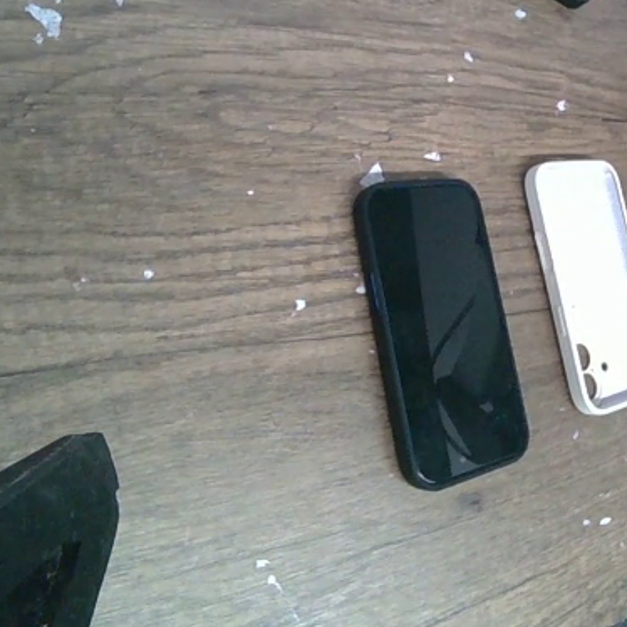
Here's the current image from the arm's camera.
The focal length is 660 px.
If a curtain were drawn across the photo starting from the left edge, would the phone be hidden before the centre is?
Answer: no
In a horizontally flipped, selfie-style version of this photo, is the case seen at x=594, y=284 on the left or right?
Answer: left
